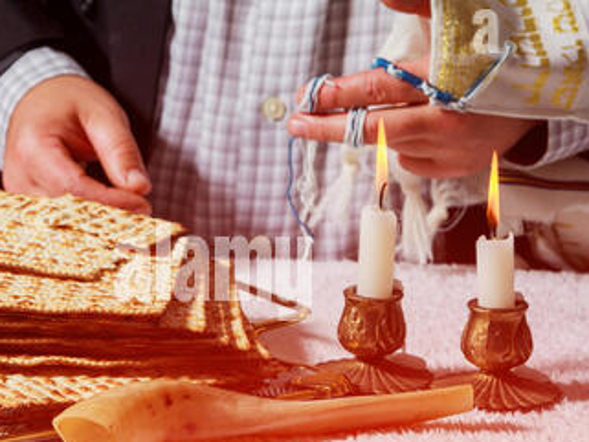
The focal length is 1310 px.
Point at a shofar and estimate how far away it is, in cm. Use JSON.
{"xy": [226, 415], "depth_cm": 54.0}
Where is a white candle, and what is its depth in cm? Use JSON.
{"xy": [377, 233], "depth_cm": 59.2}
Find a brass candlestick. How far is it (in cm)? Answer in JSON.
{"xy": [501, 360], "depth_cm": 57.5}
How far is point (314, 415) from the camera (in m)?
0.548
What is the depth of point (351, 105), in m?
0.718
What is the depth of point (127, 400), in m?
0.519
